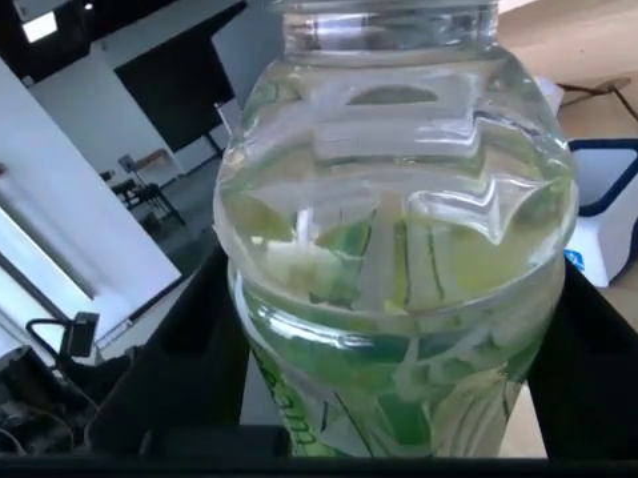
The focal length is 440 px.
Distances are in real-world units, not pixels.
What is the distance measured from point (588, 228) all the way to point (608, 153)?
8.9cm

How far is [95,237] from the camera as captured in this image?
9.656ft

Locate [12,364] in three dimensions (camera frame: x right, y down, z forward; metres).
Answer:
(-0.302, 0.124, 0.450)

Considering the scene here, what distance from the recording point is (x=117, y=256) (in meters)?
3.013

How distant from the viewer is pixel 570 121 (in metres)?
0.560

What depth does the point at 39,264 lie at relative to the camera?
284.8cm

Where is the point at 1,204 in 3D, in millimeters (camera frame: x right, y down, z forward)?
(-1893, -208, 2726)

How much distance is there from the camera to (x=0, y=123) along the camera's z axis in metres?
2.654

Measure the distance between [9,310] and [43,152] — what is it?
1011 mm

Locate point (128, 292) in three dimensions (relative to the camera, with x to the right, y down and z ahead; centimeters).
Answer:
(-130.2, 36.6, 308.0)

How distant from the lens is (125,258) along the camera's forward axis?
3.035m

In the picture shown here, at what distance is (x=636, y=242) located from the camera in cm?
30.9

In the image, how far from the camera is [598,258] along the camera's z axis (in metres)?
0.298

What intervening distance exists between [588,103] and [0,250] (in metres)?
3.189

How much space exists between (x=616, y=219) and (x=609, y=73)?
433 millimetres

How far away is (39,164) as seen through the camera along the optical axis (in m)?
2.761
